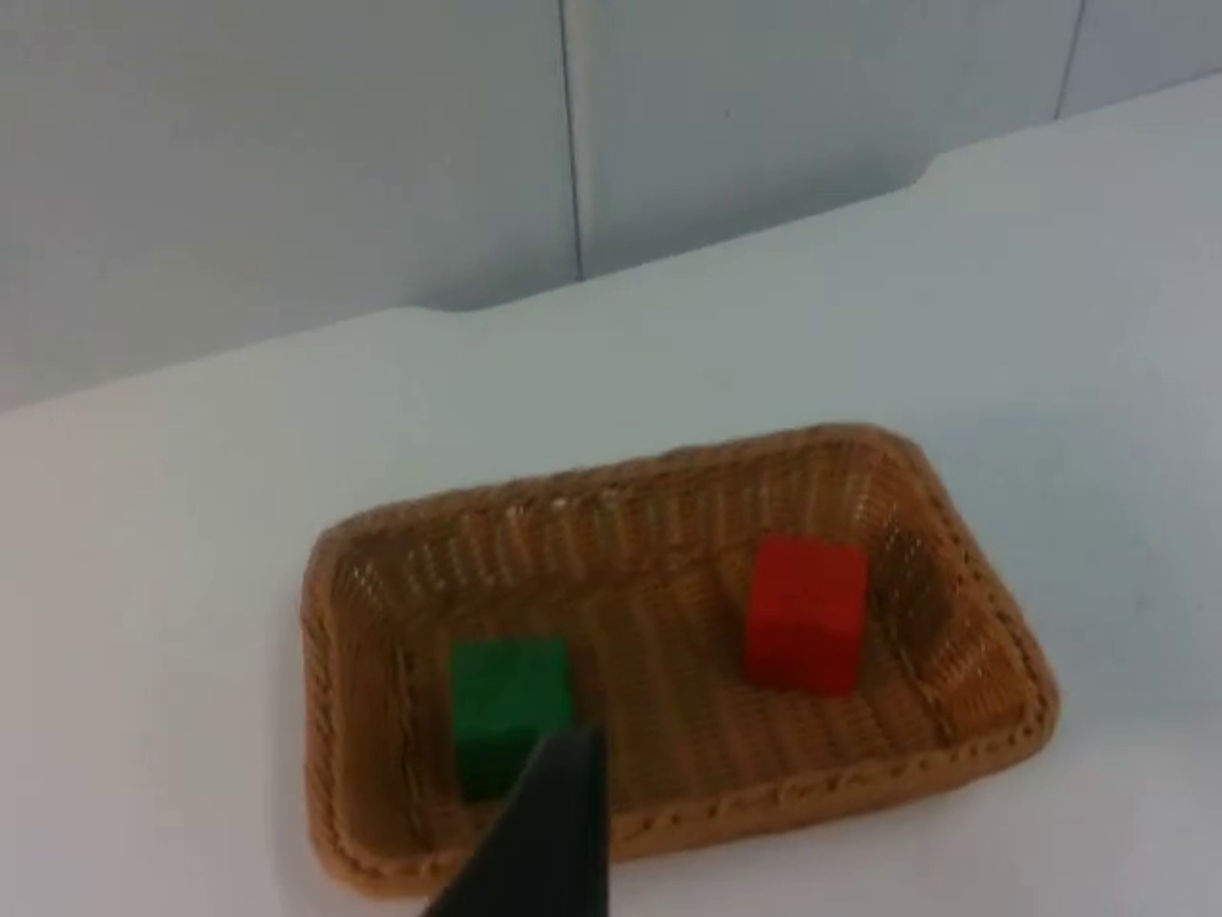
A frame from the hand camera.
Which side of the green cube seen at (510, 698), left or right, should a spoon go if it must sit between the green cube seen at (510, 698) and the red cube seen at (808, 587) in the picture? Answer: right
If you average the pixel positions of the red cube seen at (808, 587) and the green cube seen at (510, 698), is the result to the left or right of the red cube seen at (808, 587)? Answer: left
